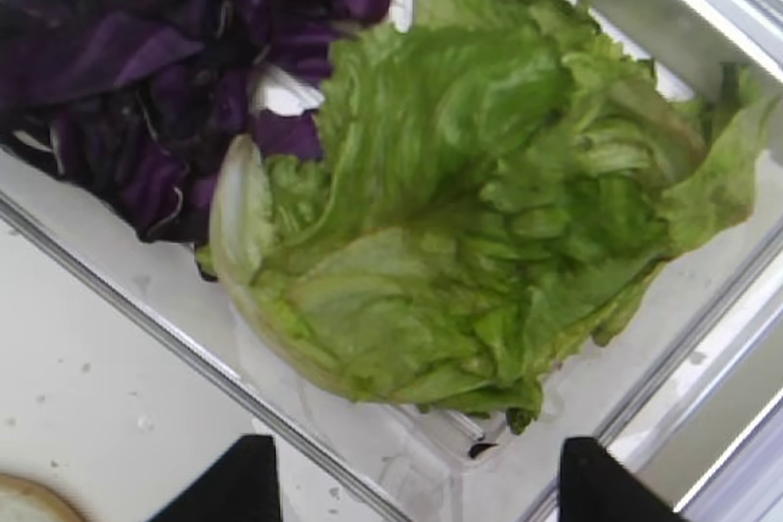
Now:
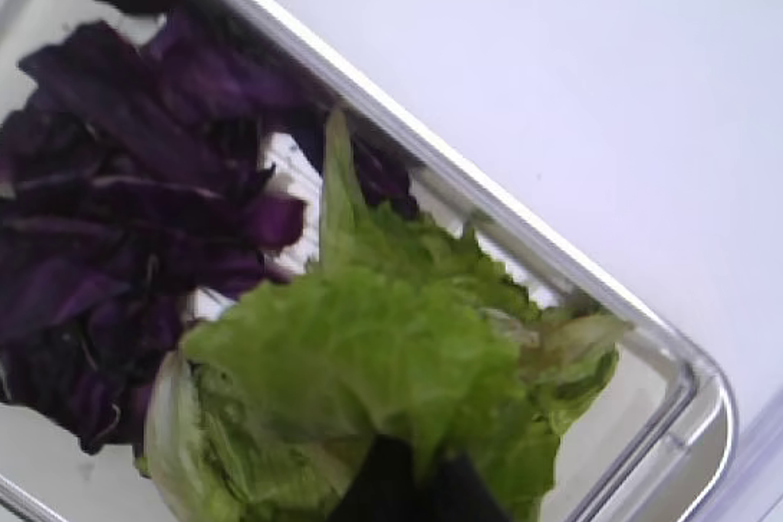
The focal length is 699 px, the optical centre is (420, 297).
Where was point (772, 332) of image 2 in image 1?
out of view
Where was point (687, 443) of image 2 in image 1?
out of view
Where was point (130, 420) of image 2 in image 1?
[191, 212]
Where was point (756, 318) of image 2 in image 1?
out of view
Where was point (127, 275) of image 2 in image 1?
[197, 32]
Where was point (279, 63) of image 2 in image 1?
out of view
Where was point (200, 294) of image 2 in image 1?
[273, 80]
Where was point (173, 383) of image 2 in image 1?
[242, 169]
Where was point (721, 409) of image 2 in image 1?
out of view
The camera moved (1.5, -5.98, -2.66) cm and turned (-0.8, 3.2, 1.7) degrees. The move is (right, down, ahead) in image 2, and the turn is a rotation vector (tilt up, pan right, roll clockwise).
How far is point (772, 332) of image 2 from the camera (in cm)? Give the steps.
Same point in image 1: out of view, so can't triangulate
Depth by eye: about 22.6 cm
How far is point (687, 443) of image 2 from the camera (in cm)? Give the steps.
Same point in image 1: out of view, so can't triangulate
Depth by eye: about 18.1 cm
